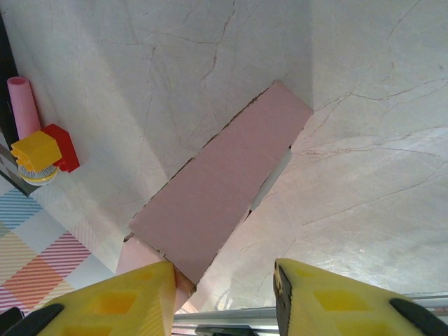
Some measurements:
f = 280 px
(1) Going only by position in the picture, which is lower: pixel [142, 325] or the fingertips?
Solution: Pixel [142, 325].
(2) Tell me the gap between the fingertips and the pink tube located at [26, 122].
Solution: 0.383 m.
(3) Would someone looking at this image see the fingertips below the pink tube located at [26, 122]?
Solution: Yes.
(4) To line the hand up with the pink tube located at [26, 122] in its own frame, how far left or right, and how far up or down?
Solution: 0.259 m to the left; 0.032 m down.
